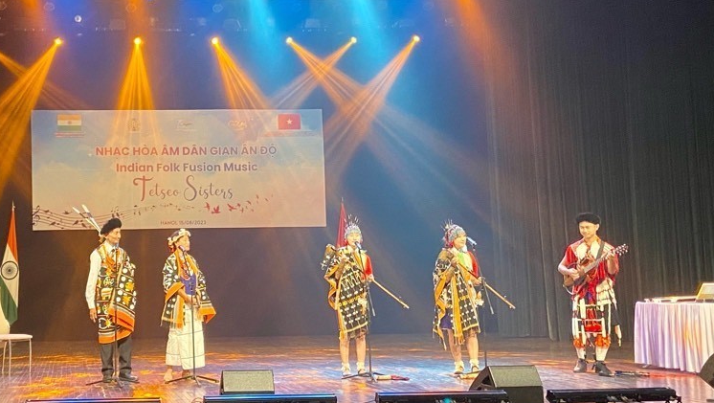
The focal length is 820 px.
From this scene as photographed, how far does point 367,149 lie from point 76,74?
4738 mm

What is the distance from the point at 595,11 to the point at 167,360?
742 cm

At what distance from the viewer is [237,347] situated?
11410 millimetres

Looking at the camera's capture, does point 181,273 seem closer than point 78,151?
Yes

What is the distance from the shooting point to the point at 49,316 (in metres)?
12.5

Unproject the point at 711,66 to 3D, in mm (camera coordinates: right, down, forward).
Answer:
(4374, -1665, 10109)

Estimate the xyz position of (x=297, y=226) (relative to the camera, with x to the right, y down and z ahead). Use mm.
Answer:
(-940, 391, 12804)

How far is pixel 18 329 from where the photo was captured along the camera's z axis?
1230cm

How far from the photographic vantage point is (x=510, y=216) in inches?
496

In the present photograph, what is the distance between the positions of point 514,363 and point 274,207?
524 centimetres

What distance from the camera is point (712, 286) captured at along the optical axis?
785 cm

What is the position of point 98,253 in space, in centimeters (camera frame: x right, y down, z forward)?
(-234, 47, 735)

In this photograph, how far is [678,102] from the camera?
10.6 m

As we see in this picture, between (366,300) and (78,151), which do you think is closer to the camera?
(366,300)

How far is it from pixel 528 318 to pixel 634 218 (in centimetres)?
226

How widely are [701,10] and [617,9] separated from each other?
1.10 meters

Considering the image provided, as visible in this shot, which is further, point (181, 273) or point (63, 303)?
point (63, 303)

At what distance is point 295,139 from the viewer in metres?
12.7

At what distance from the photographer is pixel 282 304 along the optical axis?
13.0 meters

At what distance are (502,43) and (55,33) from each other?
6.85 meters

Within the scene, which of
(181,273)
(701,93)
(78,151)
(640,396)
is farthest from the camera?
(78,151)

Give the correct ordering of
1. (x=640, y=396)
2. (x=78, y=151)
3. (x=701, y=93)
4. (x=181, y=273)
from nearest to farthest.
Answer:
(x=640, y=396), (x=181, y=273), (x=701, y=93), (x=78, y=151)

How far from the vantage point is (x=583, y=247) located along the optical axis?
297 inches
